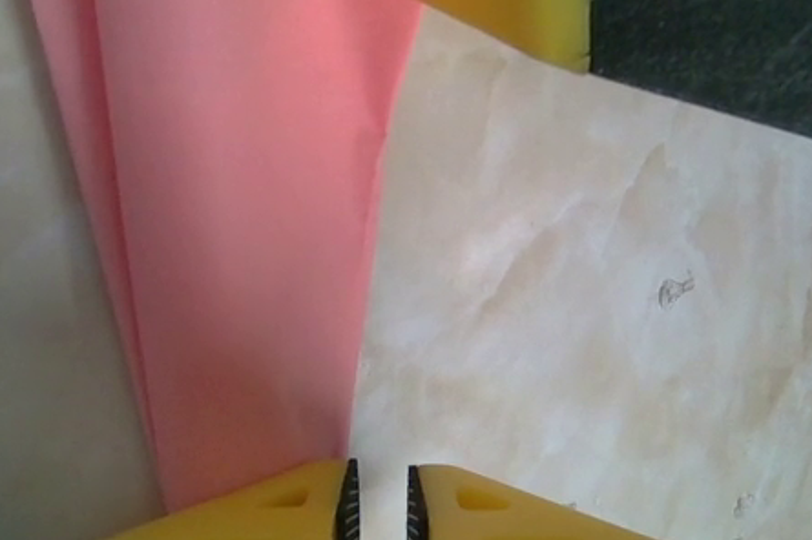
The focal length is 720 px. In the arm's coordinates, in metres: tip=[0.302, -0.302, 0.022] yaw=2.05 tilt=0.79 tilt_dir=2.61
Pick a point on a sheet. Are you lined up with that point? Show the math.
Sheet: at (234, 194)
Going straight down, the gripper lands at: (351, 481)
Gap right in the picture: about -0.019 m
Gap up in the picture: about 0.040 m
Picture right, in the arm's axes = (cos(yaw), sin(yaw)) = (cos(2.05), sin(2.05)) = (-0.461, 0.887)
Picture up, in the arm's axes = (-sin(yaw), cos(yaw)) = (-0.887, -0.461)
Move = gap right * picture right + gap up * picture up = -0.019 * (-0.461, 0.887) + 0.040 * (-0.887, -0.461) = (-0.027, -0.035) m
New position = tip + move = (0.302, -0.302) + (-0.027, -0.035) = (0.275, -0.337) m
Length of the move = sqrt((-0.027)^2 + (-0.035)^2) = 0.044 m
Lined up (within 0.02 m)? 0.044 >= 0.02, so no
